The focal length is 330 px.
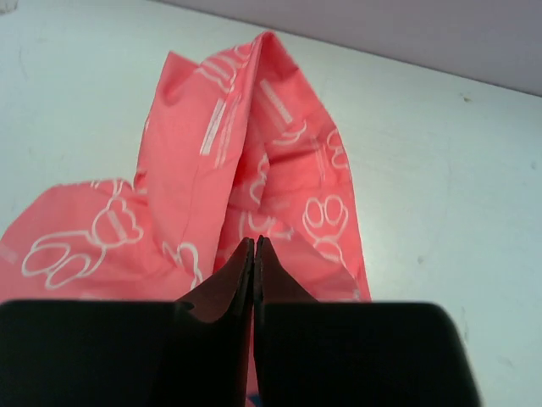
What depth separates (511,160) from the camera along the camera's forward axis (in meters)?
0.288

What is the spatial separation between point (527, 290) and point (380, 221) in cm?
12.6

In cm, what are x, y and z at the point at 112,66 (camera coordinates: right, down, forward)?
(-16.8, -15.0, 34.7)

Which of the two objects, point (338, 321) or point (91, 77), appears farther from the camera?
point (91, 77)

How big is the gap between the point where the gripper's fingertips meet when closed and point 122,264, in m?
0.115

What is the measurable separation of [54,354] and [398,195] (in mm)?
290

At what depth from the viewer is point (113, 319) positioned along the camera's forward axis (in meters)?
0.033

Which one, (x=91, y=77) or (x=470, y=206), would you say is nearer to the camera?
(x=470, y=206)

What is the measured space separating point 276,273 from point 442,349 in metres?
0.072

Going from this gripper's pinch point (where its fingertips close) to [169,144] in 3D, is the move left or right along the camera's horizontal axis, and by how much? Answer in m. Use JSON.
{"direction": "left", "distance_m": 0.054}

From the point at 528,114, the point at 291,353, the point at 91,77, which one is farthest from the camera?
the point at 91,77

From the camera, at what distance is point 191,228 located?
177mm

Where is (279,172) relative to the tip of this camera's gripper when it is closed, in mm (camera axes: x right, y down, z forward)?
(13, -43, 91)

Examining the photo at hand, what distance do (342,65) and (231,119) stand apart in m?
0.189

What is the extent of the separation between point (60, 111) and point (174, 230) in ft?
0.830

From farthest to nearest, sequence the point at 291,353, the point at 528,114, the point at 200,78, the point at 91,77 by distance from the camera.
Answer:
1. the point at 91,77
2. the point at 528,114
3. the point at 200,78
4. the point at 291,353

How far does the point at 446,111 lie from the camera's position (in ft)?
0.995

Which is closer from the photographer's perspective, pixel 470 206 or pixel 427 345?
pixel 427 345

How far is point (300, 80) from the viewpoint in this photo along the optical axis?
233 millimetres

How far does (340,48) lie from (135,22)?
22.3 centimetres

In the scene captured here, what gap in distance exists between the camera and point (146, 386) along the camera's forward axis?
0.029 meters

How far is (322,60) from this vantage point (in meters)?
0.326

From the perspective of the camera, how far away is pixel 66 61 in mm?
353

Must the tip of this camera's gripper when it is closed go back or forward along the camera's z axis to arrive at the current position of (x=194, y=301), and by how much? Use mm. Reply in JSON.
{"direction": "back", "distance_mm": 71}

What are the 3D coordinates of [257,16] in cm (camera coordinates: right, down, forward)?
(-1.4, -19.5, 33.5)

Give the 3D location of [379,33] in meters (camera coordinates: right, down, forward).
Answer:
(0.100, -0.161, 0.302)

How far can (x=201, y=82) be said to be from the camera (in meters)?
0.205
